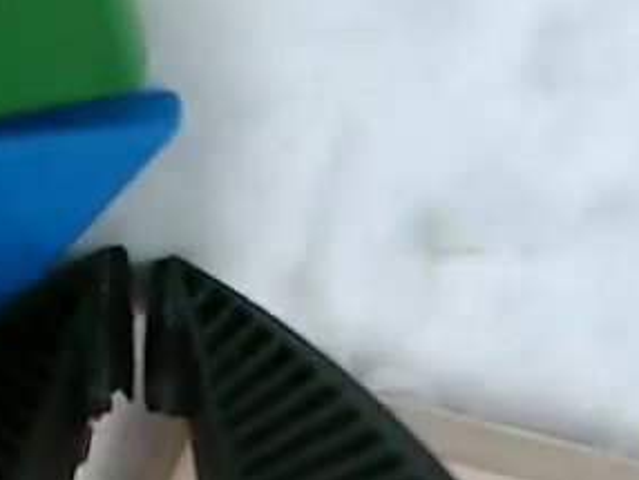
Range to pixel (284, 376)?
Roughly 4.2 inches.
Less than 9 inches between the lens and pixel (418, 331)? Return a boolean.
True
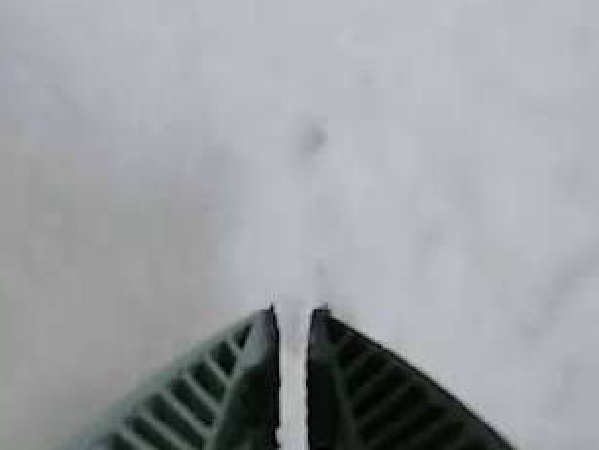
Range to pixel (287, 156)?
Roughly 6.4 inches.
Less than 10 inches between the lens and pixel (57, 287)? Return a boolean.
True
